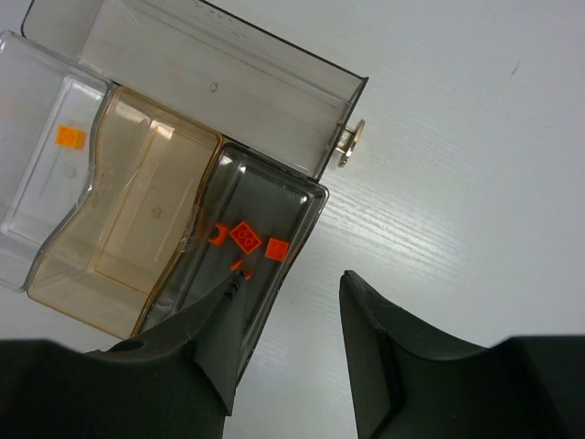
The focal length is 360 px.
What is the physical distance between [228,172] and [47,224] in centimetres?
16.4

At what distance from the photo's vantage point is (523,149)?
31.0 centimetres

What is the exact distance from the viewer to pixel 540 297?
320 millimetres

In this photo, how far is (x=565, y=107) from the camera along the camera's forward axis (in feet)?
1.01

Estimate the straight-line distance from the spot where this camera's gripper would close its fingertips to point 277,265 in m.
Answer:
0.16

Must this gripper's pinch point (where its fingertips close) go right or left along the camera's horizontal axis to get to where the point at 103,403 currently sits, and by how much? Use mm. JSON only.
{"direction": "left", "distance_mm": 22}

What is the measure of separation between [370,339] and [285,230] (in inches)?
8.85

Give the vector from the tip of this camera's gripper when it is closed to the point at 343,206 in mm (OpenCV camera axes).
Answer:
(42, -37, 162)

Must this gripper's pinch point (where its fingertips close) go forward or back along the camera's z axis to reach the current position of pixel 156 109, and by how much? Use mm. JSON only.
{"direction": "forward", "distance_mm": 97}

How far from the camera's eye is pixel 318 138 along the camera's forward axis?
0.30 meters

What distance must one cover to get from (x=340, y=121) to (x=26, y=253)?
291 mm

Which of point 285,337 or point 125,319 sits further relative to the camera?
point 285,337

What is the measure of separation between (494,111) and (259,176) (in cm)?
21.1

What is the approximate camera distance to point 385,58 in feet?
0.99

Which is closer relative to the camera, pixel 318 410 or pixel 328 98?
pixel 328 98

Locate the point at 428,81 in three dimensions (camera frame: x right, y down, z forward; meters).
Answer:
(0.112, -0.119, 0.304)

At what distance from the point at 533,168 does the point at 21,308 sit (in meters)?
0.46

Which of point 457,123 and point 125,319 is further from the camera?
point 457,123

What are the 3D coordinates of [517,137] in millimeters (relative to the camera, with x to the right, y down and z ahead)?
(192, -73, 310)

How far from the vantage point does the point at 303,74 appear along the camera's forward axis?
30.0 cm

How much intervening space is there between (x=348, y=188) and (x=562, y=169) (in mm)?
190

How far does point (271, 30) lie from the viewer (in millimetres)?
298

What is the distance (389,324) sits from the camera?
0.289 feet

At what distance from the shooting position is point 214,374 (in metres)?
0.09

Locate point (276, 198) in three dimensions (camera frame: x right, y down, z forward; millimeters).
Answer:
(-17, -19, 307)
